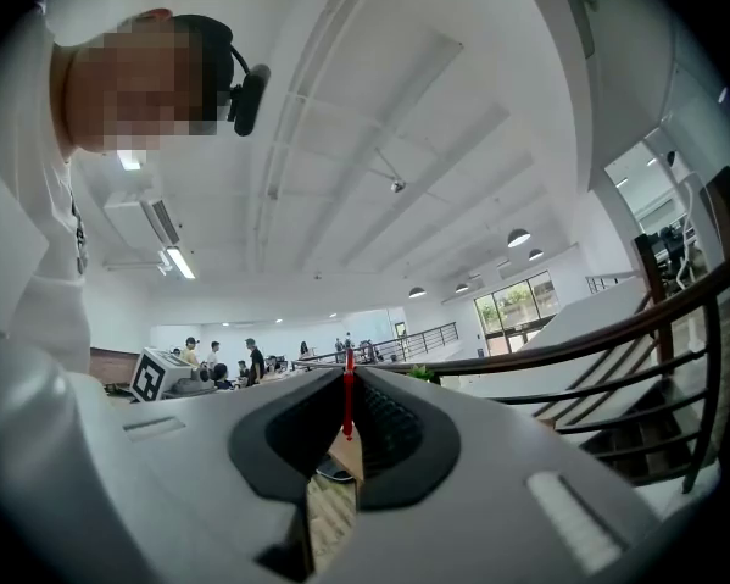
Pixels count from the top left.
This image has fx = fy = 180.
What's the depth of the spot at pixel (478, 233) in this frame?
Answer:
approximately 5.29m
camera to the spot at pixel (356, 215) distance pls
Answer:
approximately 3.89m
Calculate the distance from the spot at pixel (356, 215) to the spot at pixel (388, 333).
Answer:
approximately 4.33m
How far is the spot at pixel (306, 122) from where the picture was taken?
Answer:
approximately 1.69m
What's the range from the camera to the spot at pixel (336, 212)?
Answer:
approximately 3.33m
How far is it from the spot at pixel (478, 233) over to the spot at pixel (306, 122)?
Answer:
approximately 5.65m
Please tell me whether the spot at pixel (345, 272) or the spot at pixel (363, 193) is farther from the camera.
Answer:
the spot at pixel (345, 272)
